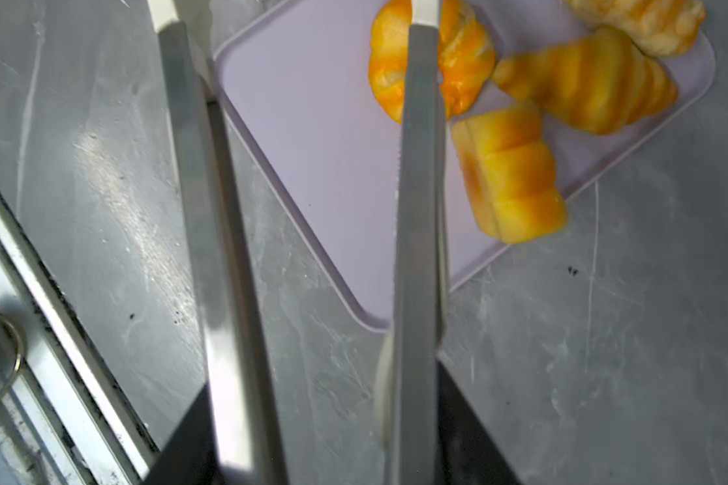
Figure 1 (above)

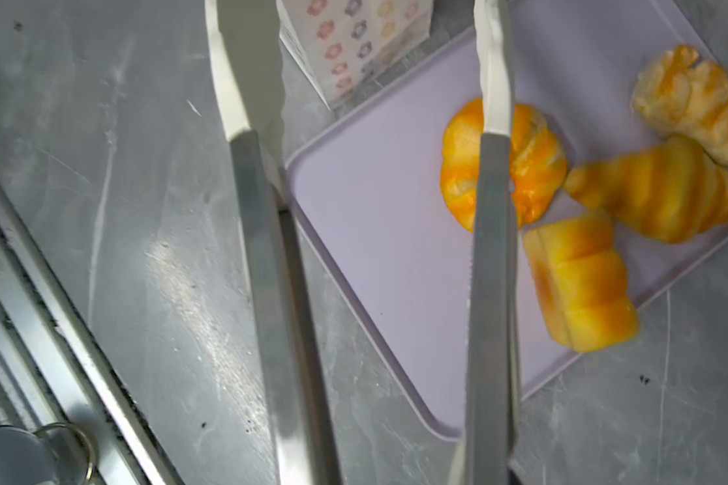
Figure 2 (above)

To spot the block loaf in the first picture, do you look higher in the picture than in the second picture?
Yes

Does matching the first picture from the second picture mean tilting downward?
Yes

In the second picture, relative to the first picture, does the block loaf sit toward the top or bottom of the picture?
Bottom

